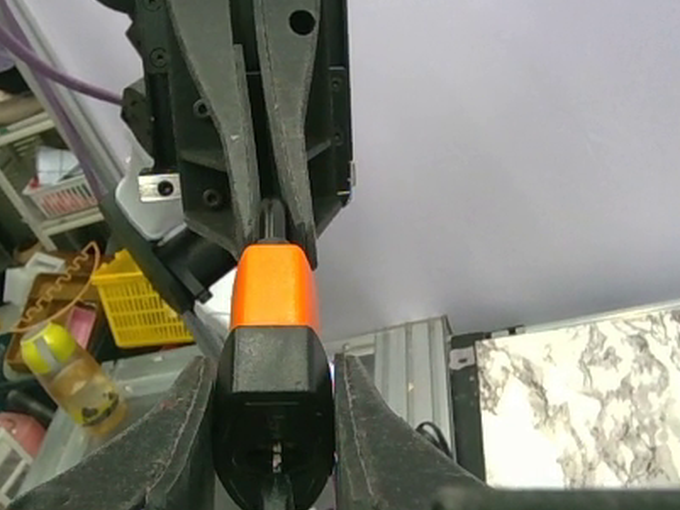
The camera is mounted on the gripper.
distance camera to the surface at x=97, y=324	207.7 cm
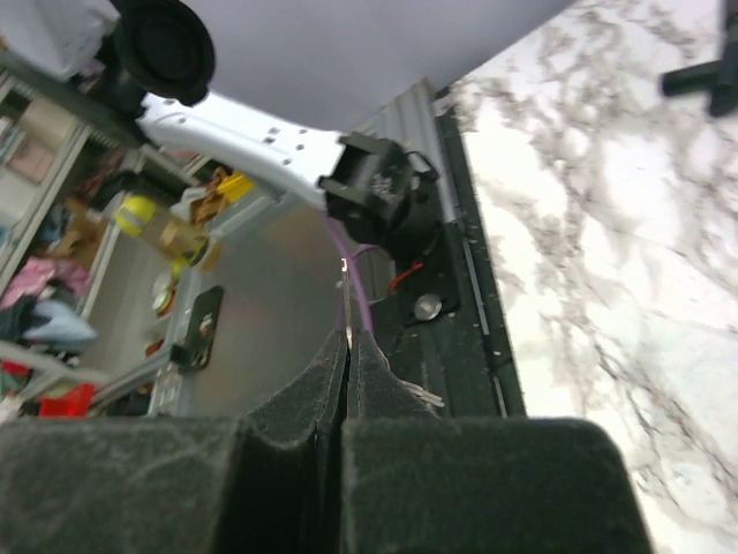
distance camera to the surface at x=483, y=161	51.9 cm
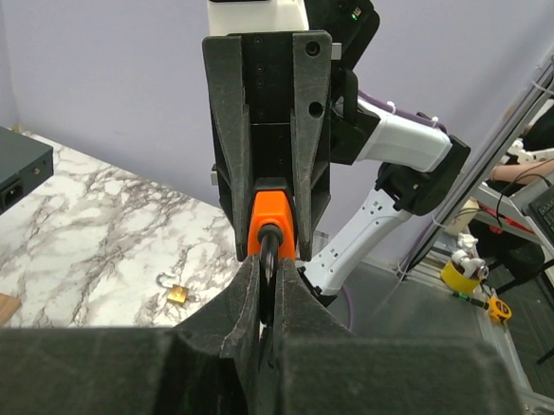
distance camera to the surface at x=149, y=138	90.9 cm
